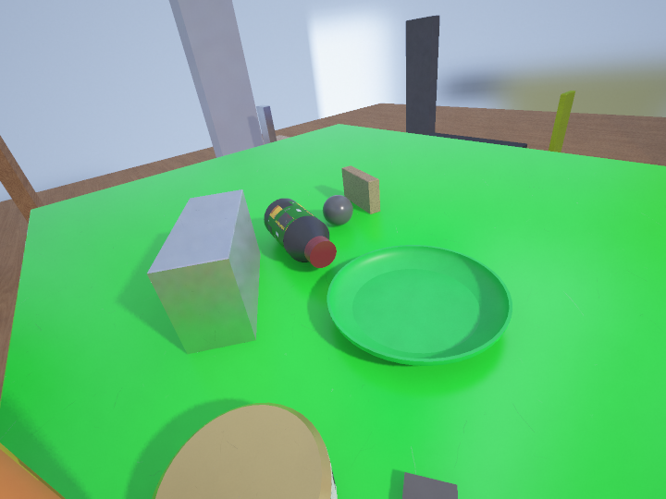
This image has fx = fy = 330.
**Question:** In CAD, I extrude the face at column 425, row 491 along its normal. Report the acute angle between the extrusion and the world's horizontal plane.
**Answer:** About 90 deg

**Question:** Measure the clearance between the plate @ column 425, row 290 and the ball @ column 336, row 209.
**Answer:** About 91 mm

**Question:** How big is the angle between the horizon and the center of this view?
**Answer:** About 31 deg

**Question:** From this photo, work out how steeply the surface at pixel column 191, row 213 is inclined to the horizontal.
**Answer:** About 0 deg

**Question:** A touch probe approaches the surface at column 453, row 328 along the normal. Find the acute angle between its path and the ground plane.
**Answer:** About 90 deg

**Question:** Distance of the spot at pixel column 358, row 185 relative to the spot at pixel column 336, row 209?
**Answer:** About 69 mm

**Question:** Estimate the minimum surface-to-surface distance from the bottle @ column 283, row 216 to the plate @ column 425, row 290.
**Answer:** About 20 mm

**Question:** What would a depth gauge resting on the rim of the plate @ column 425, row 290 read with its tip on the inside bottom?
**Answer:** About 16 mm

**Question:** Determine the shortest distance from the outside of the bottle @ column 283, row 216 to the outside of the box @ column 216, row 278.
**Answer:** About 19 mm

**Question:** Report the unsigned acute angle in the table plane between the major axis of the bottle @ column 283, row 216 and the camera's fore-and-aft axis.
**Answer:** About 25 deg

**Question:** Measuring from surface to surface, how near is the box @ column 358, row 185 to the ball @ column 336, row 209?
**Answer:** About 27 mm

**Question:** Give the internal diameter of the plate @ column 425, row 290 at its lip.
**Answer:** About 143 mm

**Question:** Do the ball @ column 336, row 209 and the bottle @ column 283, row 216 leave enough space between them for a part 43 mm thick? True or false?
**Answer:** False

